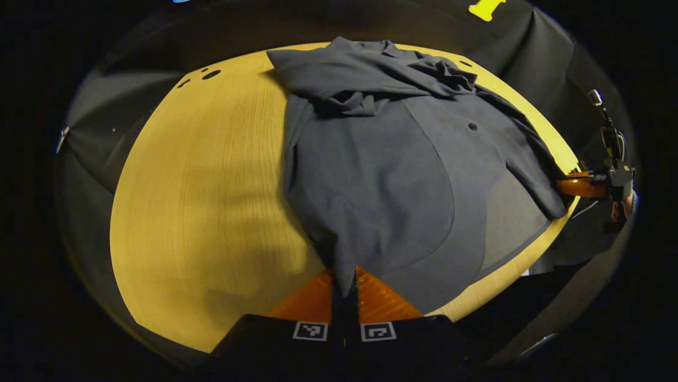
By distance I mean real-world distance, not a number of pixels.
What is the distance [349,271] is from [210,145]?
0.247 metres

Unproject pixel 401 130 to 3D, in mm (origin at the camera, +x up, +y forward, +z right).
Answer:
(84, 220, 77)

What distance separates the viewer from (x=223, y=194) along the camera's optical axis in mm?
180

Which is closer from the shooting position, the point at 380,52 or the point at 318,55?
the point at 318,55

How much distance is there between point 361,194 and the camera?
0.590ft

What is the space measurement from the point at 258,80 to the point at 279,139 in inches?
8.69

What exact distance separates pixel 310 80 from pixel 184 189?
9.54 inches

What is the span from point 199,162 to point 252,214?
5.07 inches

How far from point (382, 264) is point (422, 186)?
0.097 m

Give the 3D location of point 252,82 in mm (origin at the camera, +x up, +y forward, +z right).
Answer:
(242, 306, -175)

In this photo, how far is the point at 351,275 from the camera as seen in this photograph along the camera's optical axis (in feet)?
0.414

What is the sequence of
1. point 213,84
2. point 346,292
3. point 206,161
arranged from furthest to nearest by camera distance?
1. point 213,84
2. point 206,161
3. point 346,292

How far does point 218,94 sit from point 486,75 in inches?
33.17

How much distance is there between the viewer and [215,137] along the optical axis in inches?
9.01

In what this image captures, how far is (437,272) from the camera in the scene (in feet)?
0.477

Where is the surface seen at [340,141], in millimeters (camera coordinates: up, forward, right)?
(61, 206, 1)

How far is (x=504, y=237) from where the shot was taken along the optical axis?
0.504 ft

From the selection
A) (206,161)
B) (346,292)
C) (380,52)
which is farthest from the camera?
(380,52)

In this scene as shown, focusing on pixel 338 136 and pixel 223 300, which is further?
pixel 338 136

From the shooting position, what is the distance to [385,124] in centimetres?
22.3

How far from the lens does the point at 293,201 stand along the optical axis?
0.172 metres

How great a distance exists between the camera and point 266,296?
0.441 ft

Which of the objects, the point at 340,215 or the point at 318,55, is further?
the point at 318,55
